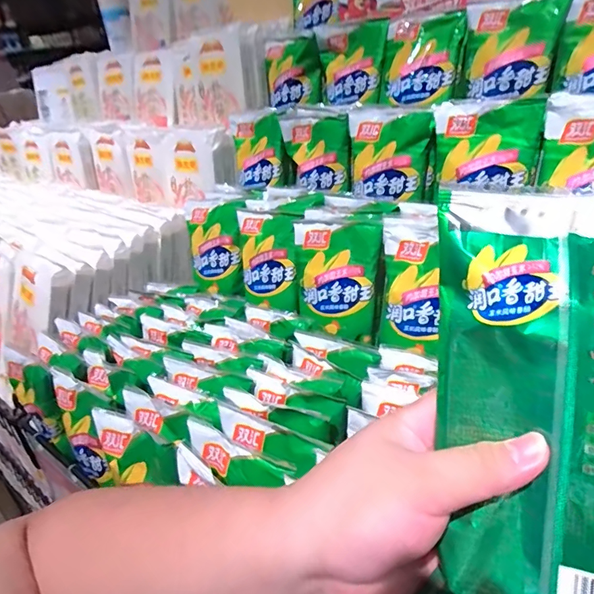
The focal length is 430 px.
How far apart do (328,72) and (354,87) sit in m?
0.046

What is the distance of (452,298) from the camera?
0.662 ft

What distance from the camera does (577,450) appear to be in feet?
0.572

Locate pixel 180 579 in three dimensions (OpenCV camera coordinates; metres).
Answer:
(-0.058, 0.141, 0.212)

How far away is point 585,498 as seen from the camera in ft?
0.570

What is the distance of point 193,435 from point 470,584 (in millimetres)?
239

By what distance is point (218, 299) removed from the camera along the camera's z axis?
1.842ft

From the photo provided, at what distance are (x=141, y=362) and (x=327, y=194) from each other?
12.28 inches

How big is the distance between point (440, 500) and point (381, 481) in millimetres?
25

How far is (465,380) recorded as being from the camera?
197 mm

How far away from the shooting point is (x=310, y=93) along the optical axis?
65.4 cm

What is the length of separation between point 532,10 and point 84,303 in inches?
25.41

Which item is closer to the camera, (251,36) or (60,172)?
(251,36)

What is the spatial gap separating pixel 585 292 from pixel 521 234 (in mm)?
36

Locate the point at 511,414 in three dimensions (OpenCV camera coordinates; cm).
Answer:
(9.5, 5.2, 18.9)

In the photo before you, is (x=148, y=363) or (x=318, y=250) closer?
(x=148, y=363)

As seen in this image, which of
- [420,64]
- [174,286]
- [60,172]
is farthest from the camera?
[60,172]

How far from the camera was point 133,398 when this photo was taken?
16.29 inches

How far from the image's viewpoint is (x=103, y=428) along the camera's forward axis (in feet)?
1.280

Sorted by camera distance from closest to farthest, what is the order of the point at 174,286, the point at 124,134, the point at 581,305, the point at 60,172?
the point at 581,305
the point at 174,286
the point at 124,134
the point at 60,172

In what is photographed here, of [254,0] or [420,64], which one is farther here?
[254,0]

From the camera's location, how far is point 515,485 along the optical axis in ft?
0.584

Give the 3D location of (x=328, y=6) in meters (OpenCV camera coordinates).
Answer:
(0.048, -0.443, 0.651)
